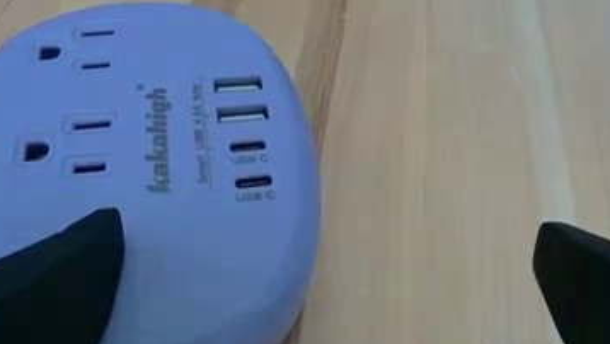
Depth of the round purple power hub seen at 142,218 from the viewer in inches?
The camera sees the round purple power hub seen at 142,218 at a depth of 4.5in.
Can you tell me whether point 592,26 or point 314,285 is closer to the camera?
Comparing point 592,26 and point 314,285, the smaller distance from the camera belongs to point 314,285.
Which is farther from the spot the photo was taken from, point 241,293 or point 328,321?
Between point 328,321 and point 241,293, the one that lies farther from the camera is point 328,321.
What depth would a depth sensor at the camera report for point 89,239 in inches?
From where the picture was taken, point 89,239 is about 3.5in away.
Point 328,45: more than 3.5in from the lens or not?
yes
Based on this photo, what's the distance between point 241,293 and the round purple power hub seen at 142,218 in inches?
The straight-line distance between point 241,293 and the round purple power hub seen at 142,218 is 1.0in.
What distance separates point 592,26 from point 328,321 in inches?
In the real scene, point 592,26 and point 328,321 are separated by 6.2in, point to point.
